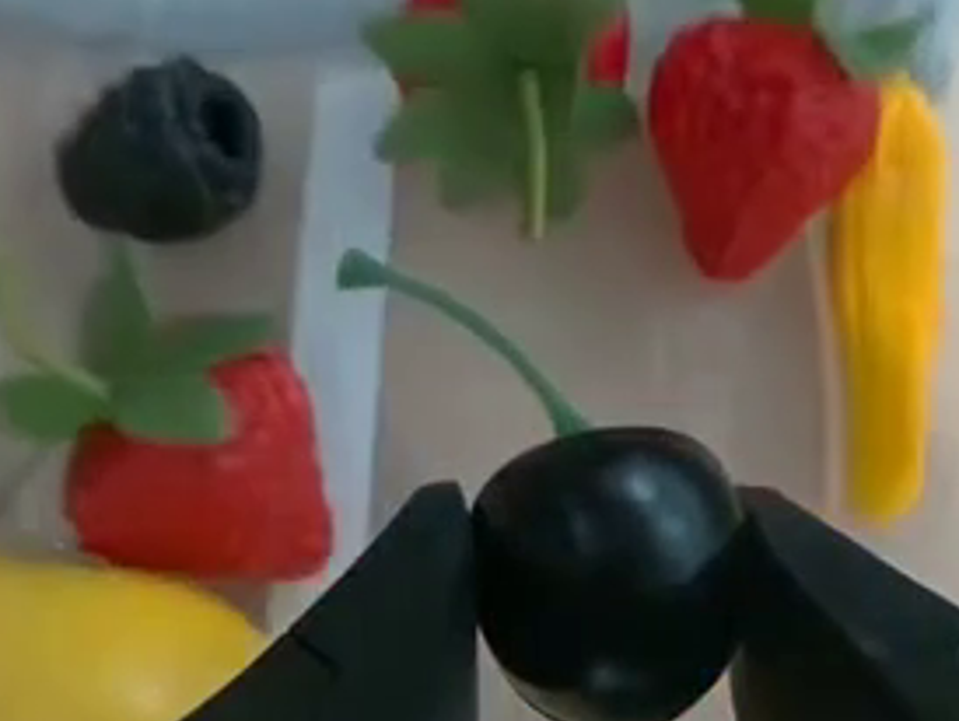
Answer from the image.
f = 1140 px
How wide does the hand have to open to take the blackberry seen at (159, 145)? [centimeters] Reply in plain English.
The blackberry seen at (159, 145) measures 2.6 centimeters across.
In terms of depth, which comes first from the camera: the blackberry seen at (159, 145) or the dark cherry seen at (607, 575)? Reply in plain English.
Of the blackberry seen at (159, 145) and the dark cherry seen at (607, 575), nearest the camera position is the dark cherry.
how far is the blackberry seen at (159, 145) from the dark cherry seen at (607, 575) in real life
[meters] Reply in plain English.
The dark cherry seen at (607, 575) and the blackberry seen at (159, 145) sit about 0.083 meters from each other.
